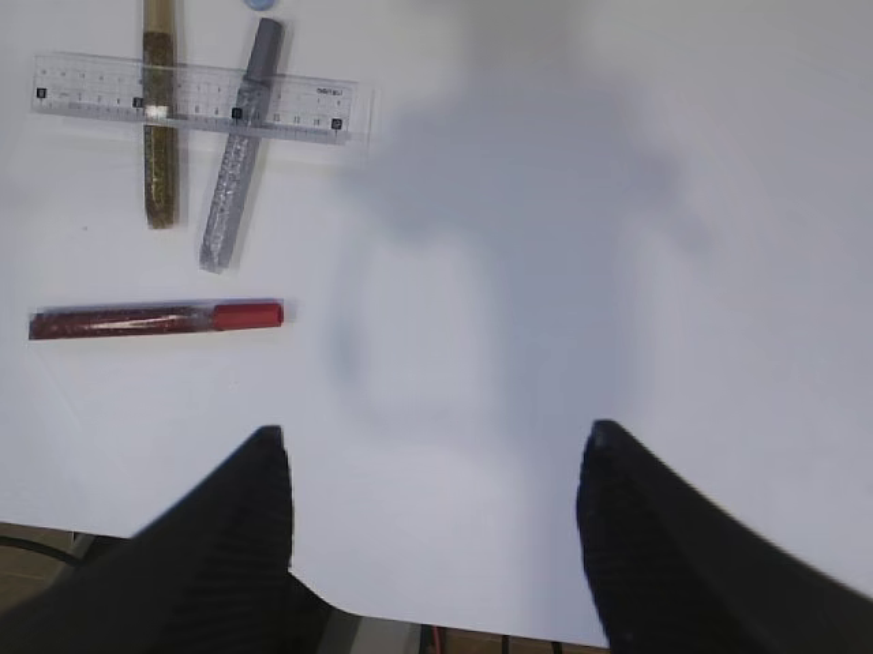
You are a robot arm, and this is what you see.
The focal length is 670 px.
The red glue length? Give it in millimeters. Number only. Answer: 131
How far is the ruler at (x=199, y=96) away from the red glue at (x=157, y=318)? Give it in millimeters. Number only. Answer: 116
